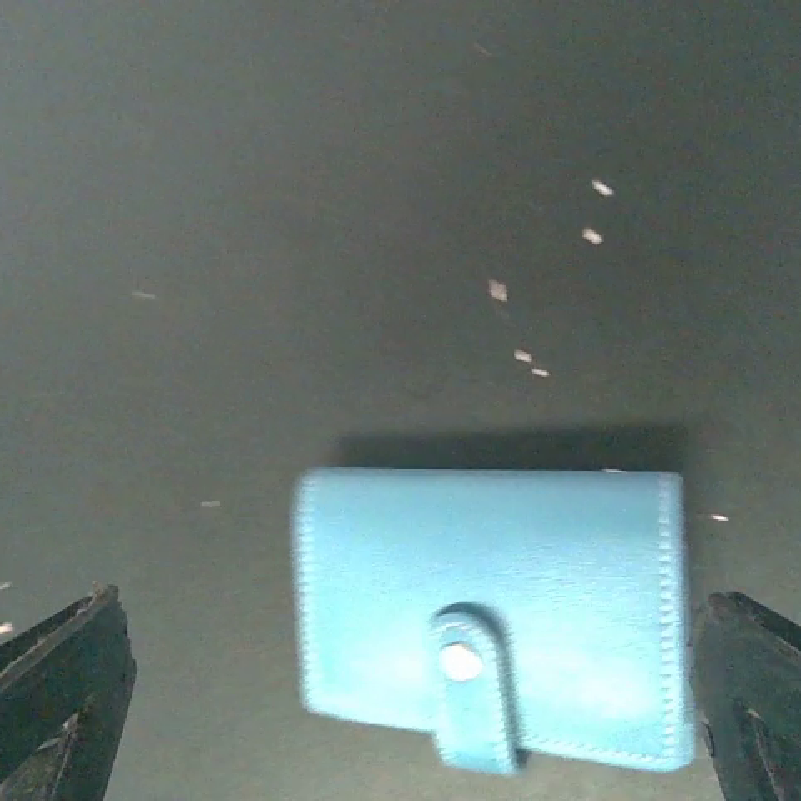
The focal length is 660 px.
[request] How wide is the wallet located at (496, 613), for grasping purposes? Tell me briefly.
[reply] Best guess: 11 cm.
